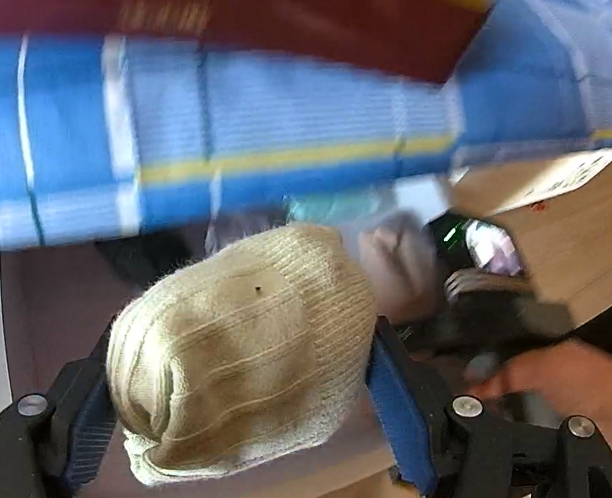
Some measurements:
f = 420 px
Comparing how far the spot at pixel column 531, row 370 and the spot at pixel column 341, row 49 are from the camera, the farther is the spot at pixel column 531, row 370.
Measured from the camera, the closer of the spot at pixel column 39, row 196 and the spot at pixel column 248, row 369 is the spot at pixel column 248, row 369.
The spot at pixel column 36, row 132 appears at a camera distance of 14.3 cm.
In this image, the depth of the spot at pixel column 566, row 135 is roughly 26.3 cm.
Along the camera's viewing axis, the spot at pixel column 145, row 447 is 8.2 cm out.
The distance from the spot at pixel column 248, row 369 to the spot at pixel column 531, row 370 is 25.1 cm.
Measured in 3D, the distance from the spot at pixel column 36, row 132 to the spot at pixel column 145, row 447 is 13.4 cm.
